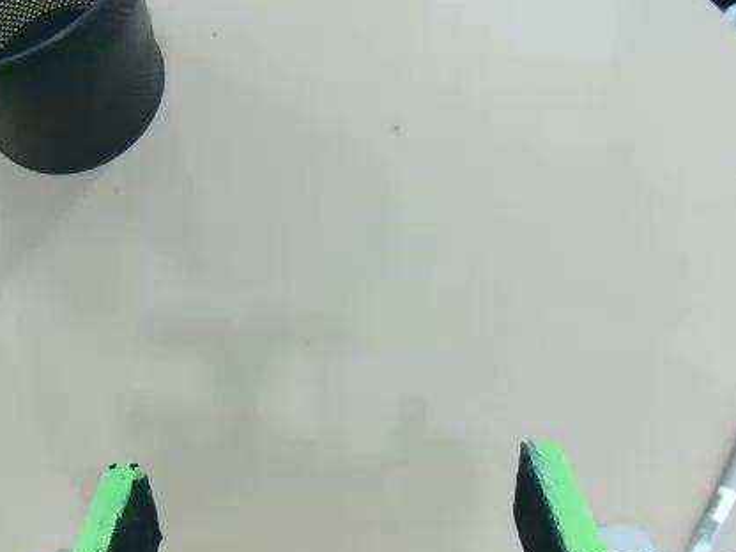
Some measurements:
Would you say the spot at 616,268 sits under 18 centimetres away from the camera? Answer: No.
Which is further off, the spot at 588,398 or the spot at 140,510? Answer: The spot at 588,398.
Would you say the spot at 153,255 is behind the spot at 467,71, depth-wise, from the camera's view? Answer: No.
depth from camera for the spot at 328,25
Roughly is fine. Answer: About 27 centimetres.
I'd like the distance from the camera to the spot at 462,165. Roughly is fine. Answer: About 28 centimetres.
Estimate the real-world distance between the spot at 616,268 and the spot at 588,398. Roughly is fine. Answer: About 6 centimetres.
